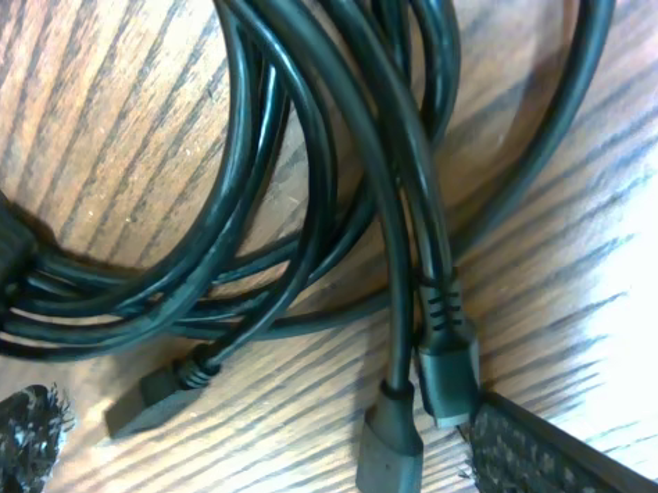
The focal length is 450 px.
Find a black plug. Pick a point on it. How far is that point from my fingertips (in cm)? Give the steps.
Where the fingertips would meet: pixel (269, 413), depth ~ 9.5 cm
Black plug: pixel (168, 389), depth ~ 11.7 cm
Forward = object depth - fingertip depth = 11.7 - 9.5 = 2.2 cm
Right of the fingertips ~ -2.6 cm
Down from the fingertips ~ 0.2 cm
Straight-line distance = sqrt(forward**2 + right**2 + down**2) = sqrt(2.2**2 + (-2.6)**2 + 0.2**2) = 3.4 cm
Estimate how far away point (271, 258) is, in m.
0.098
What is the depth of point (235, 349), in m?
0.104
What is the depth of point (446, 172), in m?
0.081
